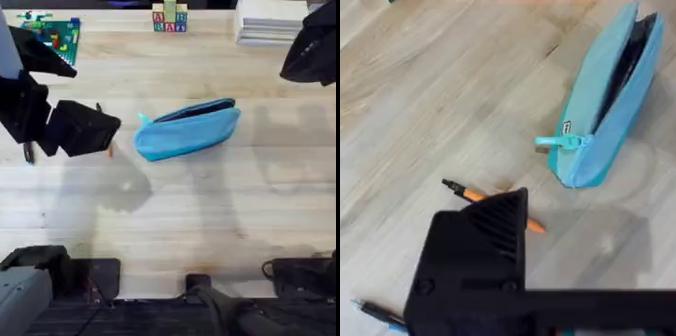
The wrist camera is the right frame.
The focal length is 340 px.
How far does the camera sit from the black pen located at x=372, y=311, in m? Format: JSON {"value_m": 0.417}
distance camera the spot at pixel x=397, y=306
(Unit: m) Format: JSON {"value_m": 0.420}
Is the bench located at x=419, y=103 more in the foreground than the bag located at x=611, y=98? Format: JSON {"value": false}
